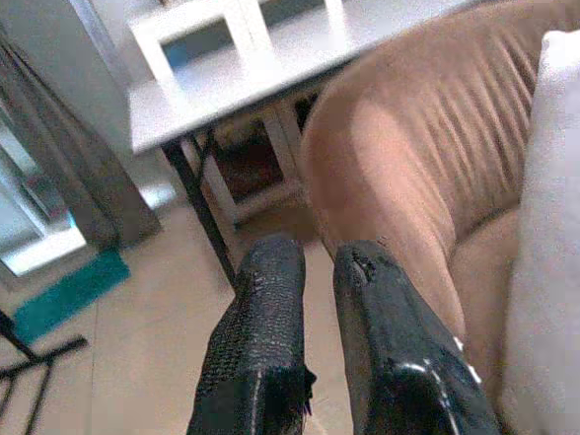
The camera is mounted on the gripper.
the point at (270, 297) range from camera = 3 in
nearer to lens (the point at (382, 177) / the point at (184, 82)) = the point at (382, 177)
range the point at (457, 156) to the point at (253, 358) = 28 in
